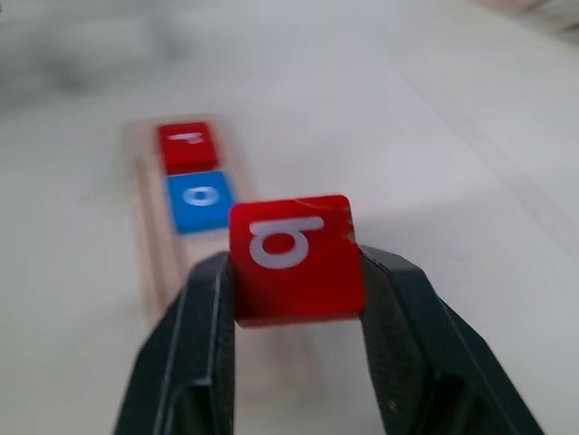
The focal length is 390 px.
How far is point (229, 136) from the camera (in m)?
0.230
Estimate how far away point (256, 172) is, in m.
0.215
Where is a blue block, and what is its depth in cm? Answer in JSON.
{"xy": [201, 199], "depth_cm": 19.9}
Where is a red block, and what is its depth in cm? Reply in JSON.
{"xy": [294, 248], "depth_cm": 10.0}
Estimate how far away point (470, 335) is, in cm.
6.3
